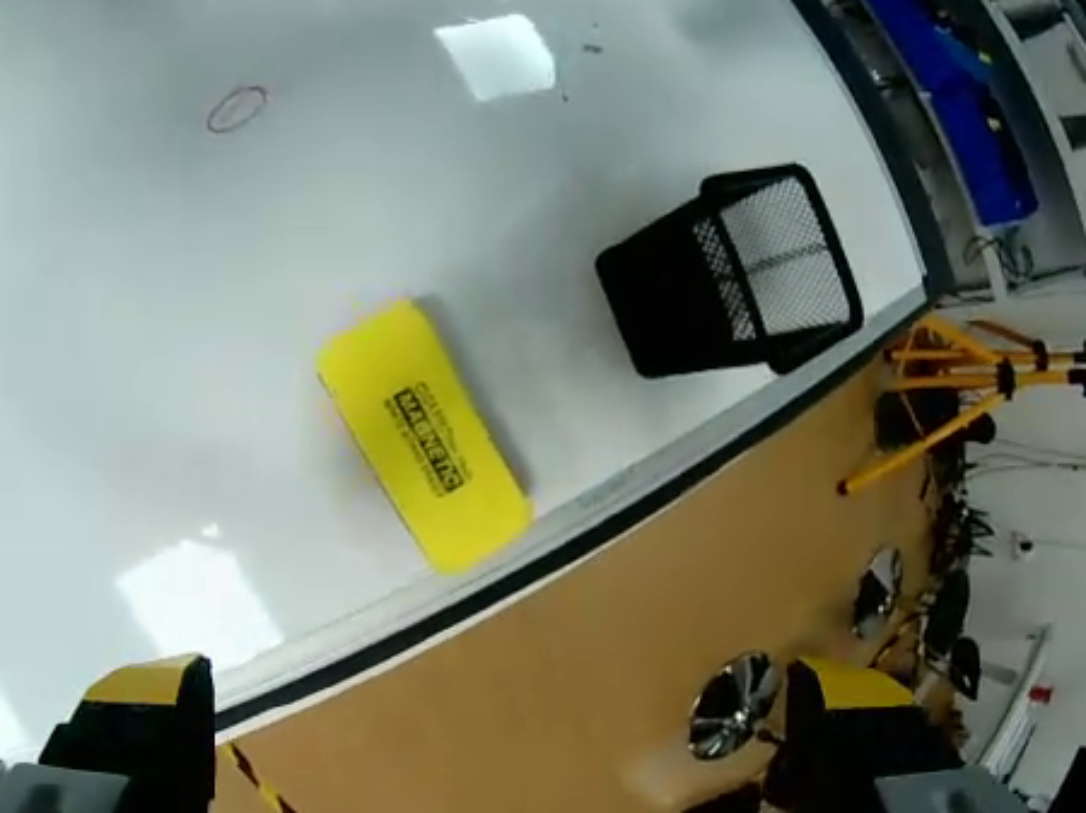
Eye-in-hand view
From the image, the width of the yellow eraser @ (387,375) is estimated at 0.048 m.
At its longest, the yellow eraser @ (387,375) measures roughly 0.109 m.
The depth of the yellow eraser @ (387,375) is 0.199 m.
